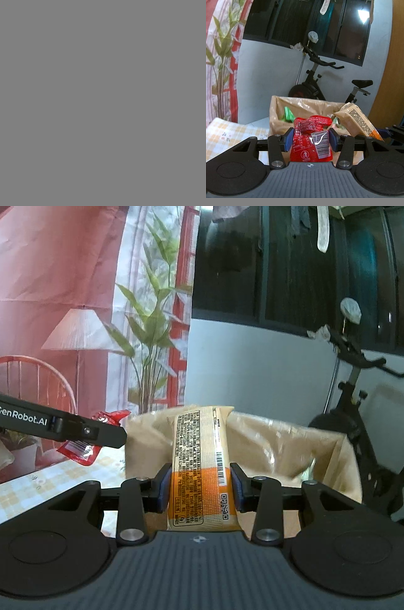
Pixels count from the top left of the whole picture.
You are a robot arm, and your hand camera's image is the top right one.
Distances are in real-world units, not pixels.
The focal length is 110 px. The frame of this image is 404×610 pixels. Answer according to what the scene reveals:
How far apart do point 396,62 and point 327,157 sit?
35.50 inches

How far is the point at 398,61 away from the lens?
606 millimetres

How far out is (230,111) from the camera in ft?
2.286

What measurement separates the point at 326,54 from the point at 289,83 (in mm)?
724

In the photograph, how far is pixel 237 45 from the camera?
61.1cm

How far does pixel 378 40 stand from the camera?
1.097 metres

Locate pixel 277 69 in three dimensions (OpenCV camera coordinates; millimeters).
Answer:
(-356, -384, 1432)

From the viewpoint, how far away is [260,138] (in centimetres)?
46.7

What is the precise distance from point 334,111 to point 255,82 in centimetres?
104.7

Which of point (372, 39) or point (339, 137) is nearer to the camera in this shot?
point (339, 137)

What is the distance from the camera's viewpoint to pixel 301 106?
1.356 ft

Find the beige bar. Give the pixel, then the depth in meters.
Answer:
[358,120], 0.179 meters

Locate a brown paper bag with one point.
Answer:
(277, 109)

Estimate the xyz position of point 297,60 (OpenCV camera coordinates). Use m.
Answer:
(-0.125, -0.587, 1.664)

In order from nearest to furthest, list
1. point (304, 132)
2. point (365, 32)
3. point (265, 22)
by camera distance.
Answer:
point (304, 132) < point (265, 22) < point (365, 32)

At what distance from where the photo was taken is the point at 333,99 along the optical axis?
62.15 inches

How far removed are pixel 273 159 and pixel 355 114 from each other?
0.165 metres

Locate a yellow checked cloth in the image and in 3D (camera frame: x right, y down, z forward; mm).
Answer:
(229, 134), at (-352, 157, 421)

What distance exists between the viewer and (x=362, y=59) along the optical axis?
51.35 inches

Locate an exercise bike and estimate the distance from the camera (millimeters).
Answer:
(313, 85), 1439 millimeters

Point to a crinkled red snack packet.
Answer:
(311, 137)

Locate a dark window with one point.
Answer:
(306, 22)

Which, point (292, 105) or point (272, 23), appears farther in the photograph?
point (272, 23)
